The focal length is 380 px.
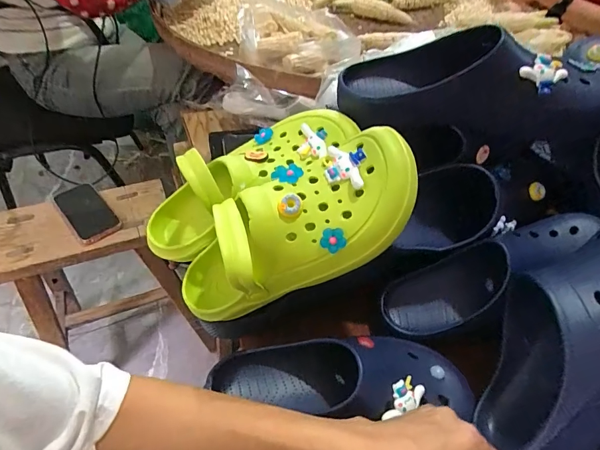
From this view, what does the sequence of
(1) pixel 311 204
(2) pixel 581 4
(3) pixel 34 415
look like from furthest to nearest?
1. (2) pixel 581 4
2. (1) pixel 311 204
3. (3) pixel 34 415

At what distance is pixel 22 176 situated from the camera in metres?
1.671

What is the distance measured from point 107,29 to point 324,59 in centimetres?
76.1

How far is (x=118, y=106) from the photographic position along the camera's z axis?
1.093 m

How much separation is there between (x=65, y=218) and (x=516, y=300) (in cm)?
82.8

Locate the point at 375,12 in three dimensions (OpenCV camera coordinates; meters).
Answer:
(0.223, -0.623, 1.099)

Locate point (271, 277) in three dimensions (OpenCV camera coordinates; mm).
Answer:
(-29, 53, 374)

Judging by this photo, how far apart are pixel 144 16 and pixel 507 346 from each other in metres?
1.665

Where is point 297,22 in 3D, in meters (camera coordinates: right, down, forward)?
(-0.006, -0.440, 0.814)

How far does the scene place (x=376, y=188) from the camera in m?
0.346

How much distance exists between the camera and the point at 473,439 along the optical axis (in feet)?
0.975

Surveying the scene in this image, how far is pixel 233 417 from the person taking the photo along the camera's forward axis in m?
0.300

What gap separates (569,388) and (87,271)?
138.5 centimetres

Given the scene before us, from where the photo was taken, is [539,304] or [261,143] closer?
[539,304]

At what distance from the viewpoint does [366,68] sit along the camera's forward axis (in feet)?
1.548

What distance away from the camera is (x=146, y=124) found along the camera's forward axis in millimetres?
1791

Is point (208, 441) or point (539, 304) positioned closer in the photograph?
point (208, 441)

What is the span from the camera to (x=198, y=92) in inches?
40.15

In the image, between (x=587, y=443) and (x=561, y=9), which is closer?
(x=587, y=443)

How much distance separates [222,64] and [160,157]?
1.126 meters

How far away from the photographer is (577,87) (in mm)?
406

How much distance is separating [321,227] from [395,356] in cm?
16.9

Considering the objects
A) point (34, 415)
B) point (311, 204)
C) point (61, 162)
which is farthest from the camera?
point (61, 162)
